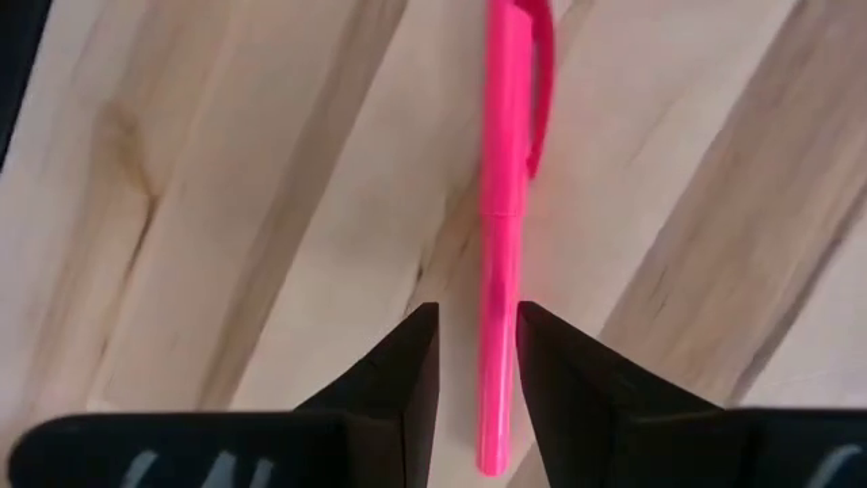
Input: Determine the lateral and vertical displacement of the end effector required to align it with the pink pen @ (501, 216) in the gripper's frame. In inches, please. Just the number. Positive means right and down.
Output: 0.2, -0.9
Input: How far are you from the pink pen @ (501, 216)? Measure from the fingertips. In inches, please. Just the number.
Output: 1.1
